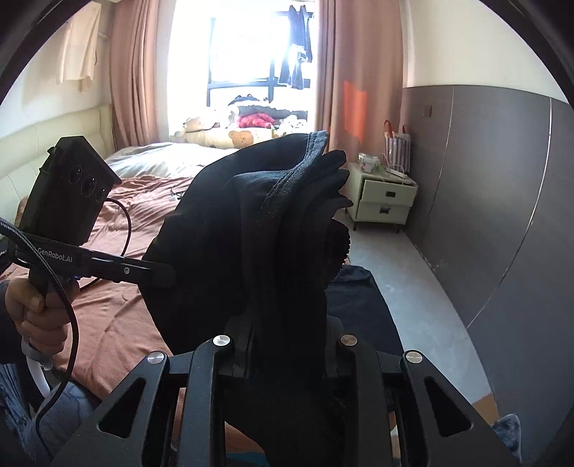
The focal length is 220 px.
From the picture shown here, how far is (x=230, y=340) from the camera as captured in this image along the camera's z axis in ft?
0.260

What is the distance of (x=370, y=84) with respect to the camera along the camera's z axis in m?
1.140

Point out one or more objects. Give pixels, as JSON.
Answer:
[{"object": "nightstand", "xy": [386, 198]}]

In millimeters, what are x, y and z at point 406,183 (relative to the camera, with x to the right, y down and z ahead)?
(774, -371, 1235)

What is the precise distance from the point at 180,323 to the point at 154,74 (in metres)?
2.123

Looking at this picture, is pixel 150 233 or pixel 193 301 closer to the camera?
pixel 193 301

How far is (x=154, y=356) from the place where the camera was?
0.064 metres

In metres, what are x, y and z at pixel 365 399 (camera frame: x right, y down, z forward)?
(0.023, 0.045, 0.049)

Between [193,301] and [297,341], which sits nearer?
[297,341]

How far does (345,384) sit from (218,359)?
46mm

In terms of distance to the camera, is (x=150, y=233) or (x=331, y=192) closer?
(x=331, y=192)

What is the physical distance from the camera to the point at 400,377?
0.060 metres

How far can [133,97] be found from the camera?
125.7 centimetres

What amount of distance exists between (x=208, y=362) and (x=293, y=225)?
5.7cm

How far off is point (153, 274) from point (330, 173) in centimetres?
15.0

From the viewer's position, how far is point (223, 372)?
66 mm

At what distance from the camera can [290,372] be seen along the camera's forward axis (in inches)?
3.46

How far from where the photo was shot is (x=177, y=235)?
155mm
